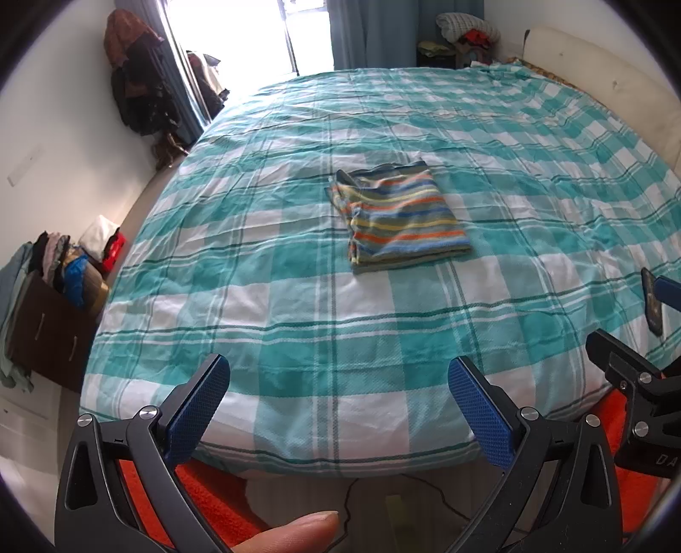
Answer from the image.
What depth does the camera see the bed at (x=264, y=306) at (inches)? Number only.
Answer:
14.2
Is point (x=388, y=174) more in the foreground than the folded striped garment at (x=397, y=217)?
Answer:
no
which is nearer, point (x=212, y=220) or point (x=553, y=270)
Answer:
point (x=553, y=270)
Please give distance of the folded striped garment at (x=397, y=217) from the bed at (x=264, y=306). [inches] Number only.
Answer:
9.8
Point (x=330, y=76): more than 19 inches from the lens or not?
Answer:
yes
